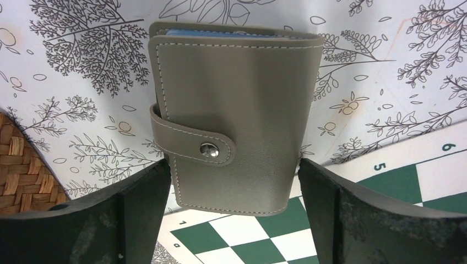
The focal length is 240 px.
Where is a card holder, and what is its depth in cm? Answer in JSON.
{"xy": [234, 82], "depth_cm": 10.4}
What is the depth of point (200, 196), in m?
0.144
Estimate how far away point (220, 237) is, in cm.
19.8
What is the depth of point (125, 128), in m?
0.148
